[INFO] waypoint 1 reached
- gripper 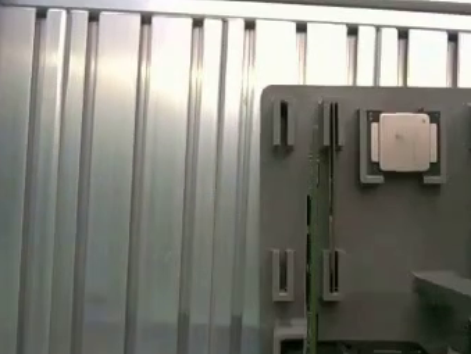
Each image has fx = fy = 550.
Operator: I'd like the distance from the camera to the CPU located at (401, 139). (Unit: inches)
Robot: 16 inches
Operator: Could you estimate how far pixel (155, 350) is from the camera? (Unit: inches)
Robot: 16 inches
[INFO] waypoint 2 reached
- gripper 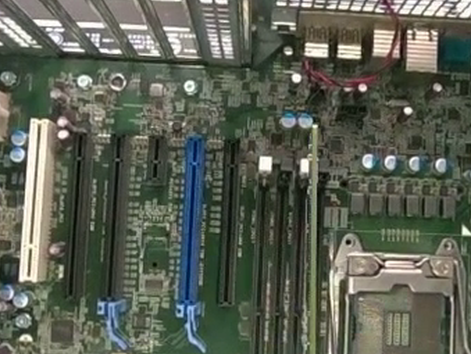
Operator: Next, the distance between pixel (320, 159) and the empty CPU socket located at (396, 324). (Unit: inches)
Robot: 4 inches
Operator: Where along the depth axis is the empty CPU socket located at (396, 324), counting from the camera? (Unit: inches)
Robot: 11 inches
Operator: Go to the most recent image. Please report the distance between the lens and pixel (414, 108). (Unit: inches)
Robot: 12 inches
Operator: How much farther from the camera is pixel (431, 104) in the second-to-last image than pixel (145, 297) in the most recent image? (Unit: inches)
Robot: 4 inches
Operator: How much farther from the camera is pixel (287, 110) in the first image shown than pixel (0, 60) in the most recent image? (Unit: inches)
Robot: 3 inches
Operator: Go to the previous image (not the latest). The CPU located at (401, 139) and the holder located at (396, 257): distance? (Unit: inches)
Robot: 3 inches
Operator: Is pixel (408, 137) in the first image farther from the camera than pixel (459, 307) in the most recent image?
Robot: Yes
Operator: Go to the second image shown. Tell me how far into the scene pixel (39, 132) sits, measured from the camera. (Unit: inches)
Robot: 12 inches
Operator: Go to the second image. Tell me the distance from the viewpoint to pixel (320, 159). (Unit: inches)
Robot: 12 inches
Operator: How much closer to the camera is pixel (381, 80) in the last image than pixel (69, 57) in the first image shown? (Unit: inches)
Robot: 5 inches
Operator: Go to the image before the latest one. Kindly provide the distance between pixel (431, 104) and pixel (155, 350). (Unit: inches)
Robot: 11 inches
